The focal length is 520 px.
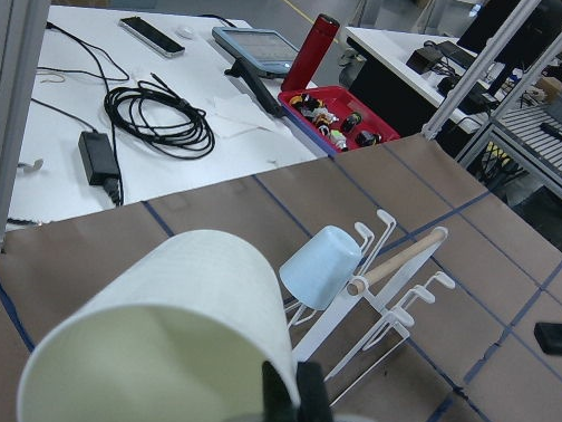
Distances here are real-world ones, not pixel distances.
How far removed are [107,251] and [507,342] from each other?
0.690 meters

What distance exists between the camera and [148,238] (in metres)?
0.698

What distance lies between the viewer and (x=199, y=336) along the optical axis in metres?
0.210

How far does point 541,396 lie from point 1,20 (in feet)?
2.938

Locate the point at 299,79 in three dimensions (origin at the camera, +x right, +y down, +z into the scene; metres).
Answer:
(0.049, -0.352, 1.391)

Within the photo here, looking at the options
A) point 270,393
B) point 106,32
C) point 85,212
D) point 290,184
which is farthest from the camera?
point 106,32

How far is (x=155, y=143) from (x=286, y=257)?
1.214 ft

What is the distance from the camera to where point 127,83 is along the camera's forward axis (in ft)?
3.583

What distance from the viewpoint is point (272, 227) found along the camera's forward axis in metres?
0.843

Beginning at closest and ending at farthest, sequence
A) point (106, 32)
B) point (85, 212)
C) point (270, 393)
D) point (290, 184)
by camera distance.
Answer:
1. point (270, 393)
2. point (85, 212)
3. point (290, 184)
4. point (106, 32)

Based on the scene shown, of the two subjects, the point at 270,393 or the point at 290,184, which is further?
the point at 290,184

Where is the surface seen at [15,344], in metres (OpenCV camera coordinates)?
(-0.267, 0.134, 0.509)

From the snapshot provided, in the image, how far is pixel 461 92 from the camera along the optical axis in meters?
1.325

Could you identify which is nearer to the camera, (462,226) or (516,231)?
(462,226)

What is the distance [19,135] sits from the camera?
0.477 metres

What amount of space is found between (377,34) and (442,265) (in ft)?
5.193

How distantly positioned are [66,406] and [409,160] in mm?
1208

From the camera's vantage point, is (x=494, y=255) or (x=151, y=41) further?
(x=151, y=41)

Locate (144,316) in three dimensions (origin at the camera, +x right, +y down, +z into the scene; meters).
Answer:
(-0.053, 0.041, 0.198)

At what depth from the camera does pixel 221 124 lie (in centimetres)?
114.8

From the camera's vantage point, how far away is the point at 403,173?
3.988ft

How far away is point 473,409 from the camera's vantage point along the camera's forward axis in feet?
2.470

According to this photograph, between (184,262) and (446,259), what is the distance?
93.0 cm
